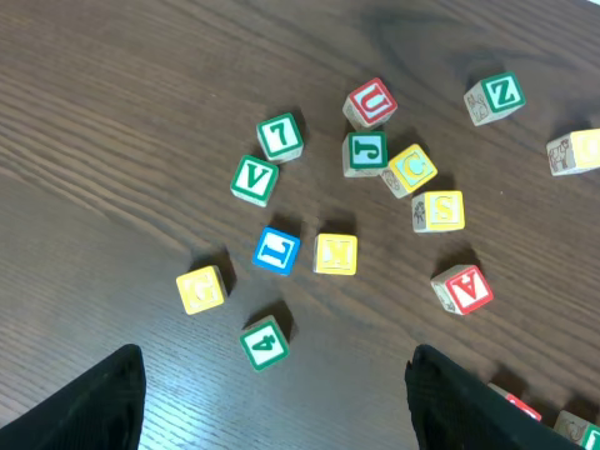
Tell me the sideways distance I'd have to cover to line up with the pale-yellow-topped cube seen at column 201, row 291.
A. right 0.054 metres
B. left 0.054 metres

B.

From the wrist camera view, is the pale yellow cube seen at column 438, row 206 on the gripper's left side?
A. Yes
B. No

B.

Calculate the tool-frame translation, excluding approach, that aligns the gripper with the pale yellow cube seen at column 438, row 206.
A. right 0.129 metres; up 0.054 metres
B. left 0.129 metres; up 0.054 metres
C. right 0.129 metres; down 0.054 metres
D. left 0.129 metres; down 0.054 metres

C.

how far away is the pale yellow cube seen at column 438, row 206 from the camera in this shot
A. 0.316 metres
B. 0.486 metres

A.

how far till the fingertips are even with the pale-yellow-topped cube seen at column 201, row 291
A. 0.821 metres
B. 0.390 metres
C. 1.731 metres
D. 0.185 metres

D.

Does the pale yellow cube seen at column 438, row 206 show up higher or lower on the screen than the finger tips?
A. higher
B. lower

A.

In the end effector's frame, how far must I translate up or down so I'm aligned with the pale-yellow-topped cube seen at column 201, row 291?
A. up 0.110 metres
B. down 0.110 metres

B.

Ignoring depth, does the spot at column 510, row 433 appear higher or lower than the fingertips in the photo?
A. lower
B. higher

A.

